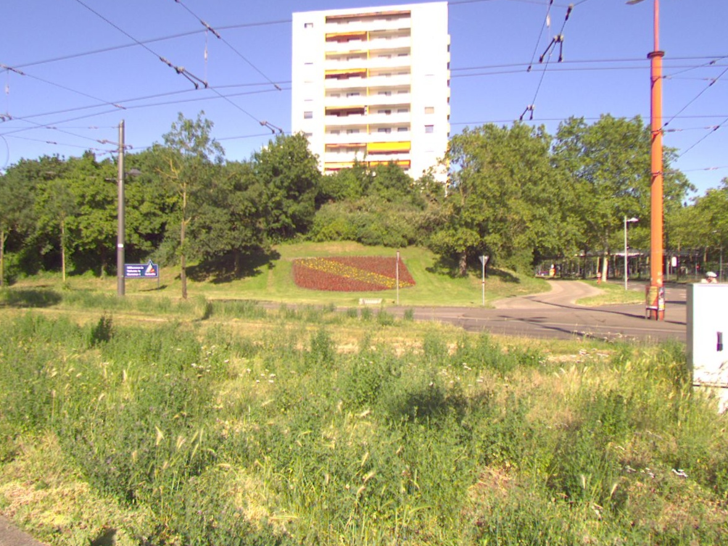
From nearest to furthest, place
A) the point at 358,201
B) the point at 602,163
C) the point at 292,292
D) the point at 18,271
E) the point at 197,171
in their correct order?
the point at 197,171
the point at 292,292
the point at 358,201
the point at 18,271
the point at 602,163

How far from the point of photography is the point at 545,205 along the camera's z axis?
7176 centimetres

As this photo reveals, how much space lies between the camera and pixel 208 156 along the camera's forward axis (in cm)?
2389

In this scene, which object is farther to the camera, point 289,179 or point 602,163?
point 602,163

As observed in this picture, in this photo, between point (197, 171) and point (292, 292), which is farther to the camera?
point (292, 292)

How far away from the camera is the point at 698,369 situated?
706 centimetres

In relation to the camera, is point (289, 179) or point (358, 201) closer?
point (289, 179)

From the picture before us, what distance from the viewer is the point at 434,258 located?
52.2 meters

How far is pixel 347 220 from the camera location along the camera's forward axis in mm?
54579

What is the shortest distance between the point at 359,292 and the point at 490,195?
11656 millimetres

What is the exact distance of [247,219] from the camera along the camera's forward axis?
45.3 m

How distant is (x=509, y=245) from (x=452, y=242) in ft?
26.5

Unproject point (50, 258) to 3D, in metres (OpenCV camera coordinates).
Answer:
(-34.36, -1.59, 65.53)

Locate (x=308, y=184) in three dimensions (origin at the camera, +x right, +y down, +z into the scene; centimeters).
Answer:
(-488, -753, 5315)

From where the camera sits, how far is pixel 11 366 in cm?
700

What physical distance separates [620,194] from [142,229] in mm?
52329

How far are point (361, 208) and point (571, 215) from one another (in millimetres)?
29913

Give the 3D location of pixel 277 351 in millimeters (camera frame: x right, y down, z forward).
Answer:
(-1475, 1289, 10386)

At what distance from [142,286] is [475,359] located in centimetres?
4527

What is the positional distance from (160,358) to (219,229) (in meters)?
35.4

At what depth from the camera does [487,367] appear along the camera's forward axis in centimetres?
907

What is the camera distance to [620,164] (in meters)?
69.9

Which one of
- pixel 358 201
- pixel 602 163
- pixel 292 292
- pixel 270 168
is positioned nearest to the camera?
pixel 292 292
